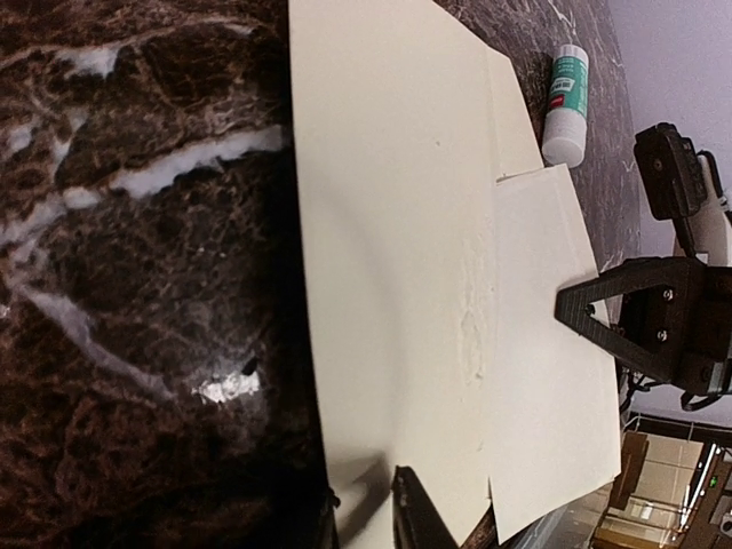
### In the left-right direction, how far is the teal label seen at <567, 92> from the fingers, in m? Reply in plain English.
Compared with the fingertips, the teal label seen at <567, 92> sits off to the side by 0.113 m to the right.

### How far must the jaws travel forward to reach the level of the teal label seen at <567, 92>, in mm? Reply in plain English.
Looking down the gripper's axis, the fingertips are behind the teal label seen at <567, 92> by 141 mm.

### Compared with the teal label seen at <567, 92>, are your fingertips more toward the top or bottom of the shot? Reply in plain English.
The fingertips are nearer the bottom of the shot than the teal label seen at <567, 92>.

